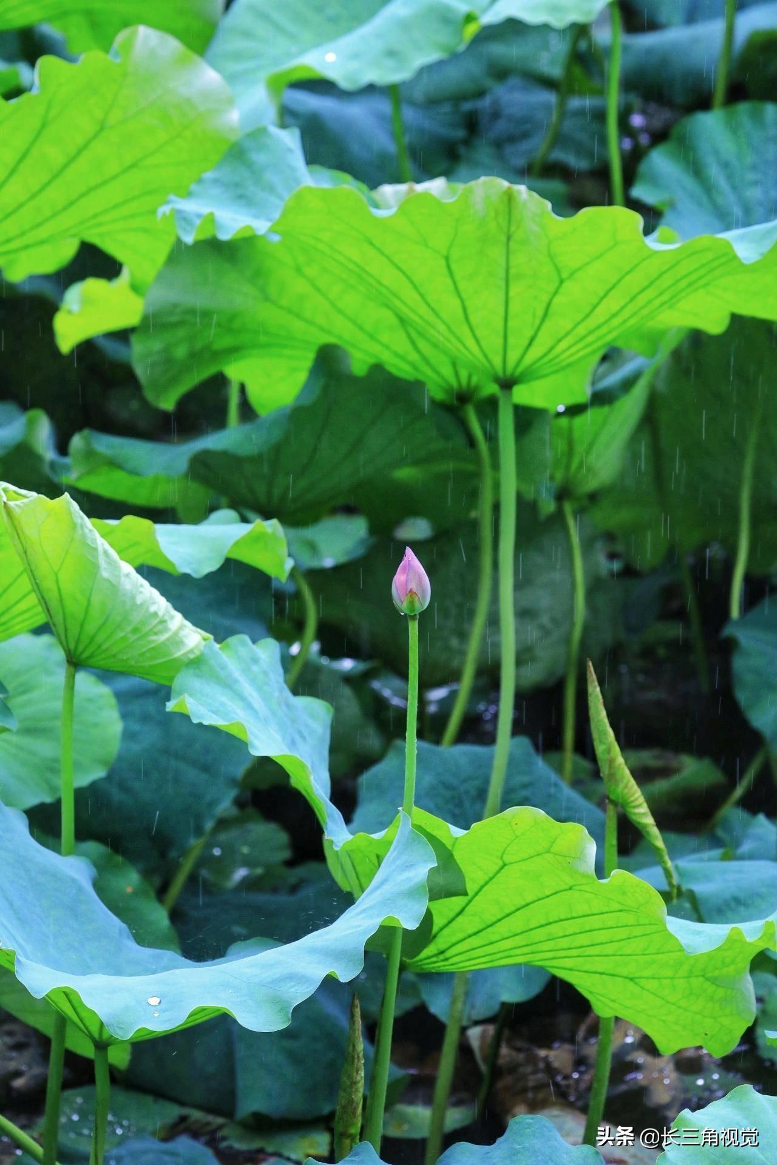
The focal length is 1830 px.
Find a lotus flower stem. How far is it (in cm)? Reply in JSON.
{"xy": [411, 605], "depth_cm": 166.9}
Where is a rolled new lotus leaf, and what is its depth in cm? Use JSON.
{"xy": [623, 778], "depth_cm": 190.0}
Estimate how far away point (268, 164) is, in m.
2.421
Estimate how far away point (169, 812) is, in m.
2.387
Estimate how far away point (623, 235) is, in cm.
208.1
